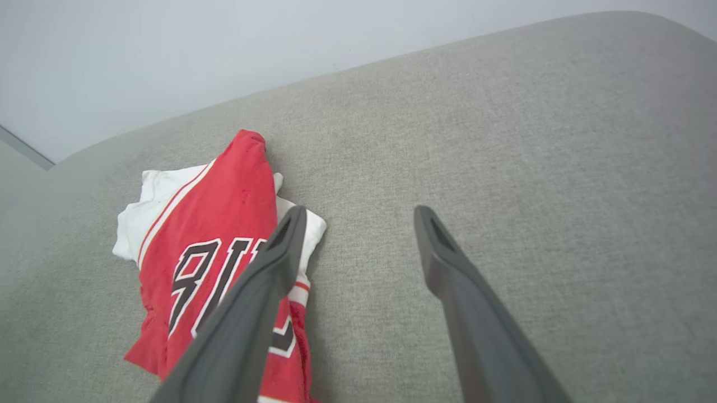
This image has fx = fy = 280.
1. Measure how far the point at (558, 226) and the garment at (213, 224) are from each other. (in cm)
Approximately 22.8 cm.
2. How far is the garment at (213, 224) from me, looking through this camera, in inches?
Approximately 7.5 in.
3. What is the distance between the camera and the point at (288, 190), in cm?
Approximately 24.9 cm.
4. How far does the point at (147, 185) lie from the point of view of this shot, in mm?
Approximately 286 mm.
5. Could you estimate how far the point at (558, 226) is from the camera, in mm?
Approximately 169 mm.
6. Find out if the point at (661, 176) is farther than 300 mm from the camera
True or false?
False.
